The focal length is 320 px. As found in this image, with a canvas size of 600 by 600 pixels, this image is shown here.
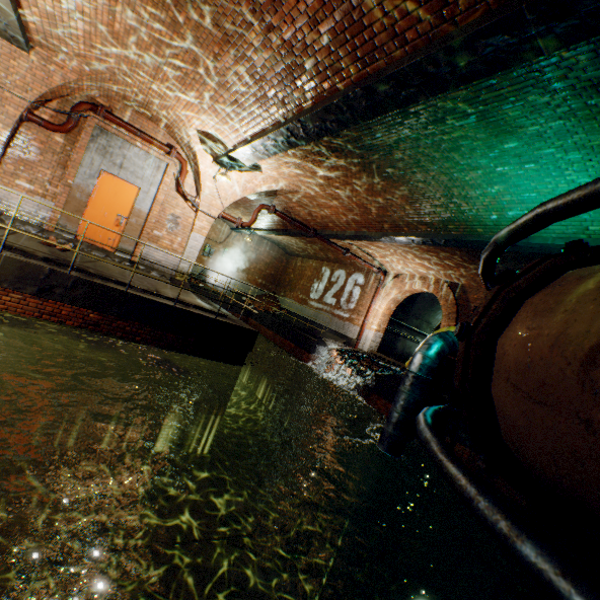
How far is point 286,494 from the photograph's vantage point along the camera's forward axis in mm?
11224

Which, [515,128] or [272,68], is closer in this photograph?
[515,128]

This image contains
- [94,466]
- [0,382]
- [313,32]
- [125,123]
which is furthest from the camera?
[125,123]

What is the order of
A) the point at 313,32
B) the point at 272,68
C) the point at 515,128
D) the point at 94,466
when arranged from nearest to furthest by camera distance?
the point at 313,32 < the point at 515,128 < the point at 272,68 < the point at 94,466

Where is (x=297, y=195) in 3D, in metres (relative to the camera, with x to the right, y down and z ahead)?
(-0.09, -3.59, 11.20)

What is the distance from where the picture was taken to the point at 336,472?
39.6 feet

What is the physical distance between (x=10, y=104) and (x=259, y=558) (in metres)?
12.9

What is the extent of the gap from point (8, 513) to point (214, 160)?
32.0 ft

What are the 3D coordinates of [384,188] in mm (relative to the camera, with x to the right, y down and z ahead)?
(2098, -2774, 8132)

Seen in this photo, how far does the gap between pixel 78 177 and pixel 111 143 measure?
1.35 metres

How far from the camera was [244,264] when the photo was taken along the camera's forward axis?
75.0 feet

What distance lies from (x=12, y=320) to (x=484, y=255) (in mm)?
9133

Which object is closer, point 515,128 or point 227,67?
point 515,128

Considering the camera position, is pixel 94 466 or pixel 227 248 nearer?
pixel 94 466

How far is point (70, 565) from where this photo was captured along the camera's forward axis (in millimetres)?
6303

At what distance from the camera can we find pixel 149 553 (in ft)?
23.6

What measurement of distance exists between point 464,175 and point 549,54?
3.38 metres

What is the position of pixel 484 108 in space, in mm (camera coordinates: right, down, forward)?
(2453, -2531, 4379)

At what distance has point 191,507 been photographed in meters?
8.76

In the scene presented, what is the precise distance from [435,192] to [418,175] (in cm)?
65

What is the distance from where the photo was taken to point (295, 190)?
10.6 metres

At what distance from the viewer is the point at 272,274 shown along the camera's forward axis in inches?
951

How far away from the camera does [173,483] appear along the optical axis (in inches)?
357
